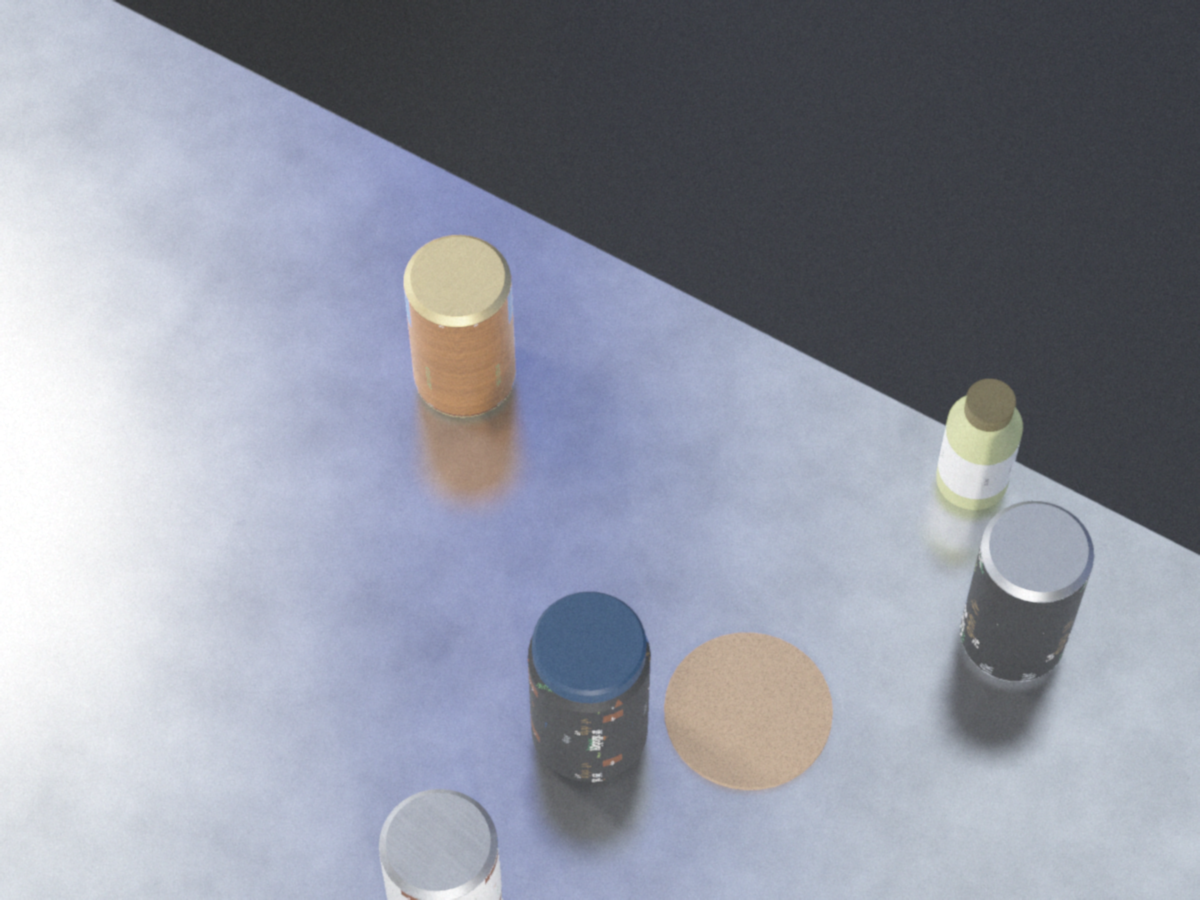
i need the depth for the coaster at column 748, row 711
[a] 5.9 ft [b] 10.7 ft
[a]

What's the 3D distance the can at column 461, row 325 to the jar at column 589, row 686?
[a] 1.2 ft [b] 0.8 ft
[b]

Camera distance of the jar at column 589, row 686?
[a] 5.5 ft [b] 3.3 ft
[a]

In terms of distance to the camera, which is greater: the bottle at column 980, row 446 or pixel column 689, row 175?
[a] the bottle at column 980, row 446 [b] pixel column 689, row 175
[b]

